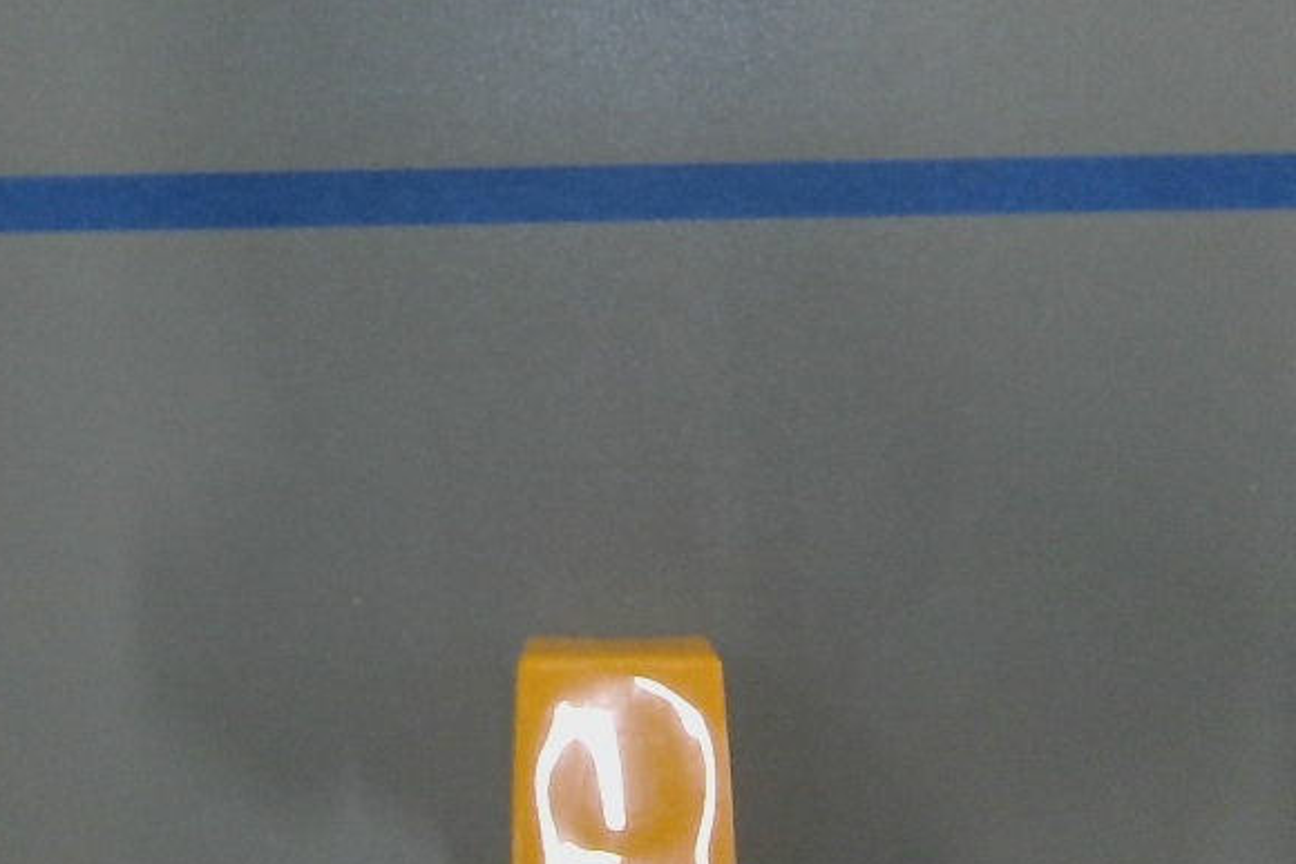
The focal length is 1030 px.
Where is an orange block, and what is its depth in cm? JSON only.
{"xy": [622, 827], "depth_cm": 13.8}
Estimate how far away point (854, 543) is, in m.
0.18
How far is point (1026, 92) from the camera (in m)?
0.18
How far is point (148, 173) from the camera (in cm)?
18.2
